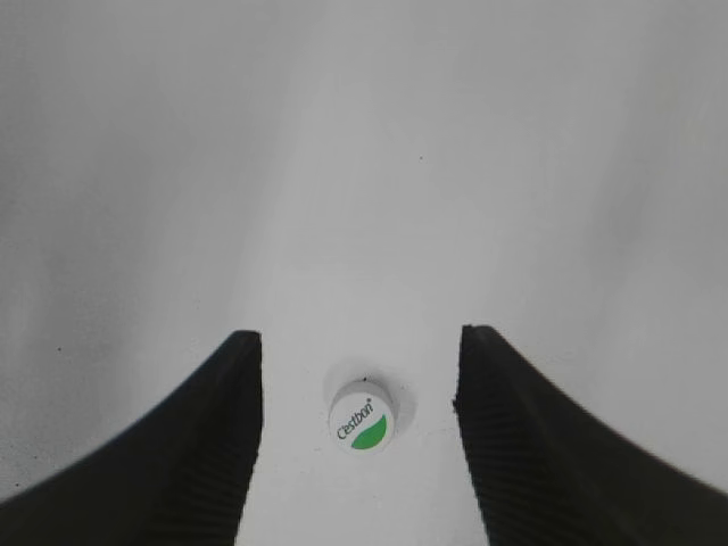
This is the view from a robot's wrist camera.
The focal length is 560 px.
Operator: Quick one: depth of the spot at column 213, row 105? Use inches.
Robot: 10.1 inches
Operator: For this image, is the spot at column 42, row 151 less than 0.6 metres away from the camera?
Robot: Yes
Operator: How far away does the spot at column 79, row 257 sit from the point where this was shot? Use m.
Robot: 0.269 metres
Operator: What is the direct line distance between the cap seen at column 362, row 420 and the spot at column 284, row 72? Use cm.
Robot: 16.1 centimetres
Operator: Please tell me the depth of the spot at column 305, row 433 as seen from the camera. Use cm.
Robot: 27.0 centimetres
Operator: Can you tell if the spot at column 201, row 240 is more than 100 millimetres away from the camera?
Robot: Yes
